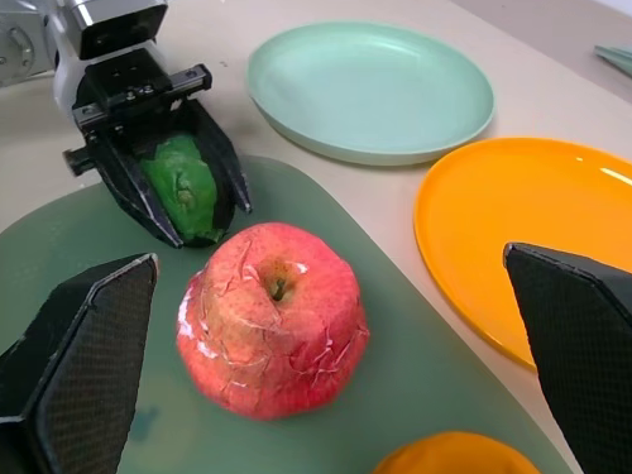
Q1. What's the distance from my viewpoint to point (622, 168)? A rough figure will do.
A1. 0.38 metres

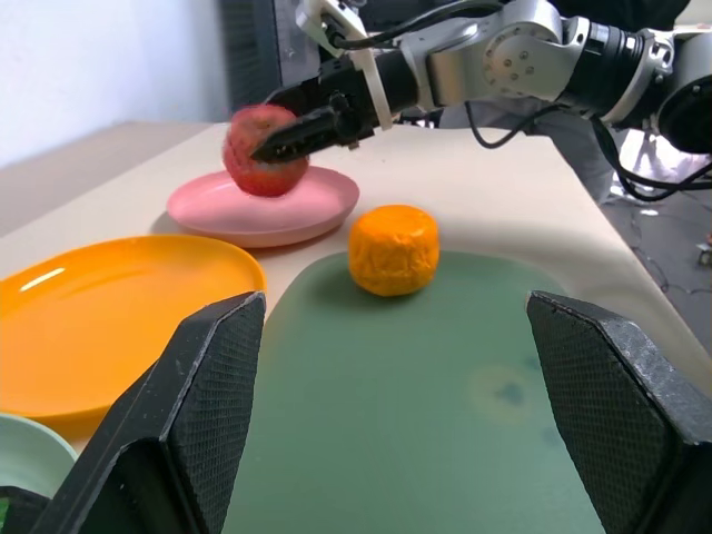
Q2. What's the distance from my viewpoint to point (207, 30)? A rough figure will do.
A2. 1.02 metres

